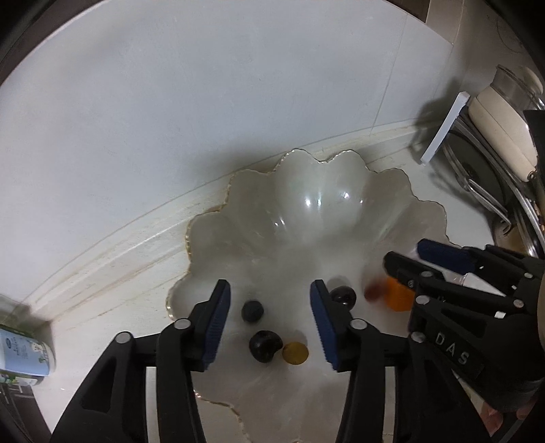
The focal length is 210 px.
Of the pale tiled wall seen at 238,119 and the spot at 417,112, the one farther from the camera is the spot at 417,112.
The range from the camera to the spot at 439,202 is 27.0cm.
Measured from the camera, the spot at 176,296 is 13.9cm away.
